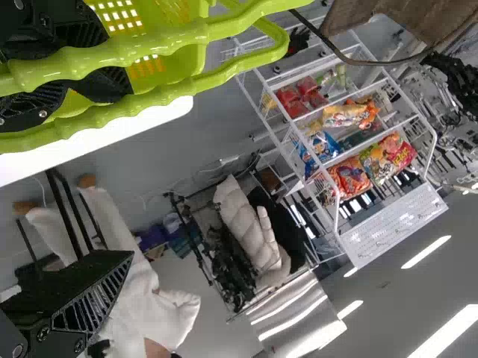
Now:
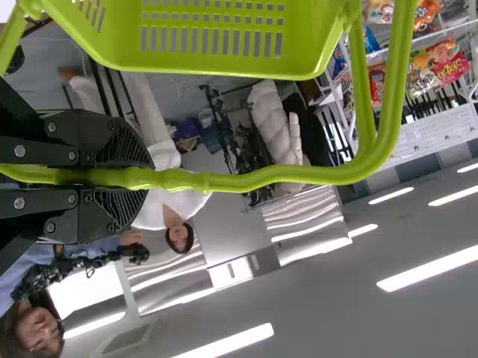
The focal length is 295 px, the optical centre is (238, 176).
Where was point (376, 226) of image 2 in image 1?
[361, 301]
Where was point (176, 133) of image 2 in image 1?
[141, 243]
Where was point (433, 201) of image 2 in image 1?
[404, 263]
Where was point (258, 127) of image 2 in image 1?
[229, 225]
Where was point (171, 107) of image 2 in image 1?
[134, 218]
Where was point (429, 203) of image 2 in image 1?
[402, 267]
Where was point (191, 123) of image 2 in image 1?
[156, 230]
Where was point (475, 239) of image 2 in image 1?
[460, 299]
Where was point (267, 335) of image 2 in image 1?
out of view
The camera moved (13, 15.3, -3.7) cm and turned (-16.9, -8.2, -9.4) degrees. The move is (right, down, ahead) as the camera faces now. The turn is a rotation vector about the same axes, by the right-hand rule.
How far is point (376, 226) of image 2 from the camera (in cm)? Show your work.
Match in image 1: (361, 301)
Lens distortion: small
Without the rotation = (361, 301) rotated by (16.9, 8.2, 9.4) degrees = (385, 233)
Parallax in x = 385 − 376 = 9 px, too small to triangulate
Depth ≈ 524.7 cm
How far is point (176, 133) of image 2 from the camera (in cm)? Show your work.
Match in image 1: (141, 243)
Lens distortion: small
Without the rotation = (141, 243) rotated by (16.9, 8.2, 9.4) degrees = (185, 142)
Parallax in x = 185 − 176 = 9 px, too small to triangulate
Depth ≈ 417.1 cm
